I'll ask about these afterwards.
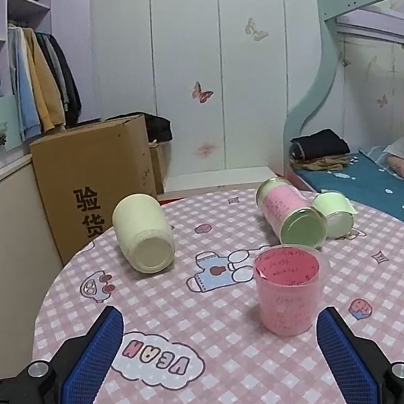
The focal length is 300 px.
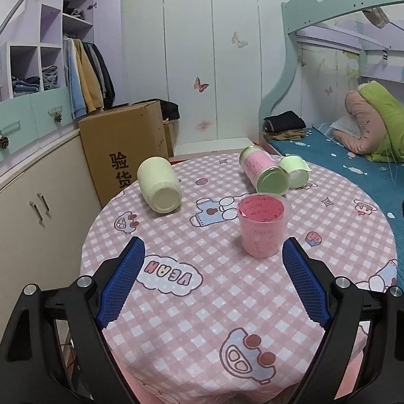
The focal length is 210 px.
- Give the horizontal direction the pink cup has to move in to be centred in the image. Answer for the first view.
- left
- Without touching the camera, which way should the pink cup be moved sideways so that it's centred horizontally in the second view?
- left
